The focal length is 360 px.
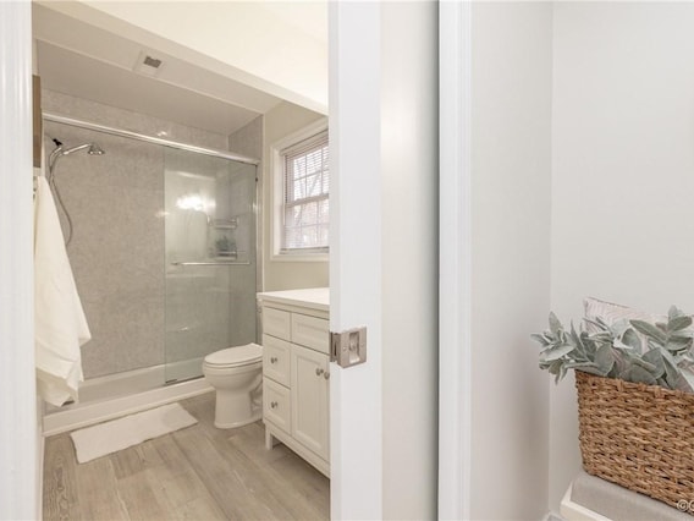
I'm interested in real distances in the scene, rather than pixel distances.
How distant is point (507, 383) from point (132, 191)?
11.0ft

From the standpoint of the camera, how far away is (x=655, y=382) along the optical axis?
0.83 metres

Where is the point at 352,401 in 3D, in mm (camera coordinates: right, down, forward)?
(12, 276, 710)

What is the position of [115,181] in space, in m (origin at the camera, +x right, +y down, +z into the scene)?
(-1.95, -0.67, 3.16)

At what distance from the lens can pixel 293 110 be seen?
9.33 ft

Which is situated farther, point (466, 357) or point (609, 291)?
point (609, 291)

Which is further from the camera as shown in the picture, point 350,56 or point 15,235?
point 350,56

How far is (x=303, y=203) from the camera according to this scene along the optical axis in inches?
113

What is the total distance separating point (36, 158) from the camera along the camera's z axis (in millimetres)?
1435

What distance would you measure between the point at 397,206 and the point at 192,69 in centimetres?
235

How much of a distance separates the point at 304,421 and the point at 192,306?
5.63ft

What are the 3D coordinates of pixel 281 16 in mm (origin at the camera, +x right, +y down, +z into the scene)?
(-328, -1239, 1861)

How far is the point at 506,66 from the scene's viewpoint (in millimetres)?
1024

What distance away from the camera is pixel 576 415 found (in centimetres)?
134

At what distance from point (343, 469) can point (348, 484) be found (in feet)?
0.12

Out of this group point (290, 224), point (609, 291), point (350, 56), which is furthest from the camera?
point (290, 224)

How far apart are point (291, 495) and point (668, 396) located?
1.53 metres

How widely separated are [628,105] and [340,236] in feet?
3.94

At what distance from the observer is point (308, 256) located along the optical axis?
2.69 metres

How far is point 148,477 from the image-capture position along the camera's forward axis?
183cm

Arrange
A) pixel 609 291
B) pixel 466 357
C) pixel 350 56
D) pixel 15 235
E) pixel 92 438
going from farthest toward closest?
pixel 92 438 > pixel 609 291 > pixel 466 357 > pixel 350 56 > pixel 15 235

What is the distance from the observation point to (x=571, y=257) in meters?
1.33

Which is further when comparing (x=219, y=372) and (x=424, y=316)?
(x=219, y=372)
